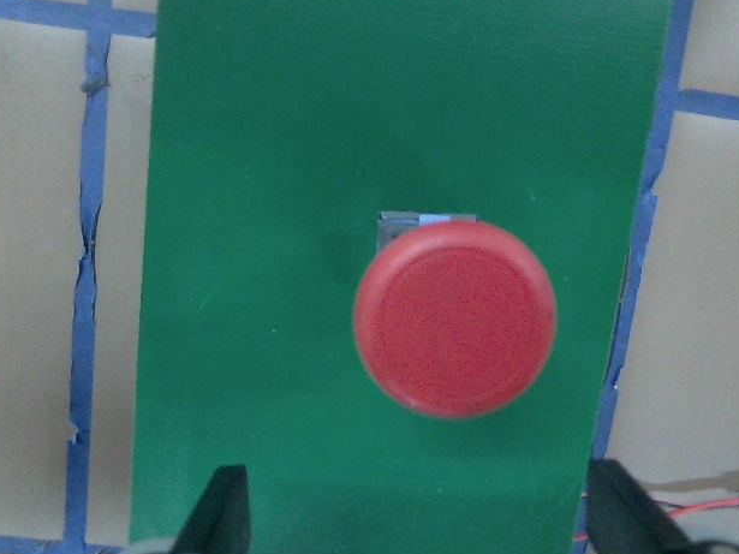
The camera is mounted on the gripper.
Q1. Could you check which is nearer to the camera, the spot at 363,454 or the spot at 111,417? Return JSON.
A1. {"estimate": "spot at 363,454"}

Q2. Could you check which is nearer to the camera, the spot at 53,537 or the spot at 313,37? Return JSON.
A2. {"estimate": "spot at 313,37"}

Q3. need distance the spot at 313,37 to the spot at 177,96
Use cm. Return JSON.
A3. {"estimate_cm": 4.3}

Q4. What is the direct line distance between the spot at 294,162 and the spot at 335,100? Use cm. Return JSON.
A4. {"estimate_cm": 2.2}

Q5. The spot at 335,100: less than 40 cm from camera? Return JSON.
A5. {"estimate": true}

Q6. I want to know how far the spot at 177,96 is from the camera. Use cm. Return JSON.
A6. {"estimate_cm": 16.2}

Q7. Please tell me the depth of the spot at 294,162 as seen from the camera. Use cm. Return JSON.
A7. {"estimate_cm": 16.9}

